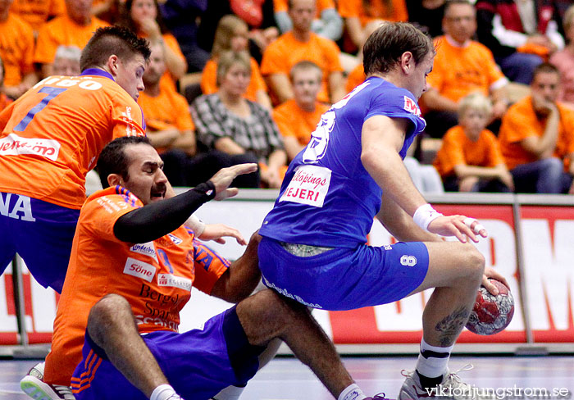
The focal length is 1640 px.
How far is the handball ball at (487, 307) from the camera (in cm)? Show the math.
Opposite edges: (500, 282), (480, 335)
Physical span ~ 33.0 cm
Span in the image = sqrt((500 - 480)**2 + (335 - 282)**2) = 57 px
Distance from the camera = focal length * physical span / span in the image = 1640 * 33.0 / 57 = 949.5 cm
